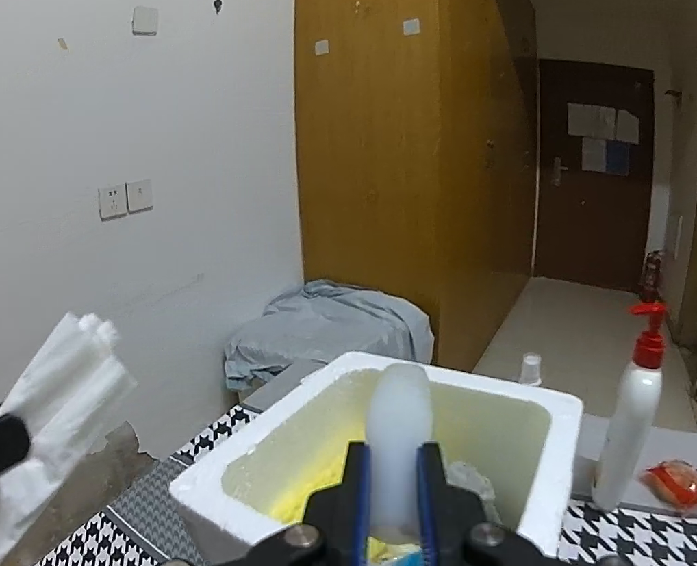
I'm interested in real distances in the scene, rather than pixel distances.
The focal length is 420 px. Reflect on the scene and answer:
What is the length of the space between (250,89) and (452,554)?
153.0 centimetres

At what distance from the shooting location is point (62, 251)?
87.9 cm

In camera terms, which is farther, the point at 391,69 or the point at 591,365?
the point at 591,365

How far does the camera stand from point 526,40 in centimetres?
261.1

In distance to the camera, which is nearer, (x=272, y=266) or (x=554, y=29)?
(x=272, y=266)

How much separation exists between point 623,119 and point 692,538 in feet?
12.150

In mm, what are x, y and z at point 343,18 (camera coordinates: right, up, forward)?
(-46, 998, 1352)

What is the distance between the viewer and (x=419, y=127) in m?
1.331

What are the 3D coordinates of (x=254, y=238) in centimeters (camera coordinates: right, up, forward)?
(-33.8, 16.4, 148.2)

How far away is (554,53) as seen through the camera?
300.8cm

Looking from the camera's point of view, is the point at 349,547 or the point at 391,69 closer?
the point at 349,547

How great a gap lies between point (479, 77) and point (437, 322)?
1.103 m

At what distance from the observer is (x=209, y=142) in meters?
1.244

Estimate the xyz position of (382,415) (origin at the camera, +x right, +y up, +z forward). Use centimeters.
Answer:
(1.0, -3.9, 11.9)

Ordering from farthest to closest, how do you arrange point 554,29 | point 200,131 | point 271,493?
1. point 554,29
2. point 200,131
3. point 271,493

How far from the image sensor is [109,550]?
0.293 metres

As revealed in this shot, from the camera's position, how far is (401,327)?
4.504ft

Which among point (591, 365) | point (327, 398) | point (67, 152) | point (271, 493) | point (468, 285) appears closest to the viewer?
point (271, 493)

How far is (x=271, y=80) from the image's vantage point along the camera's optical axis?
1.424 meters

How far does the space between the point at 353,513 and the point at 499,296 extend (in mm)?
2538

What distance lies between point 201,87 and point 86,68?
40.5 centimetres

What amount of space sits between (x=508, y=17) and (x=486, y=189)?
1234mm

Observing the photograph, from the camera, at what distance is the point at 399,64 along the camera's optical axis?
4.267 feet
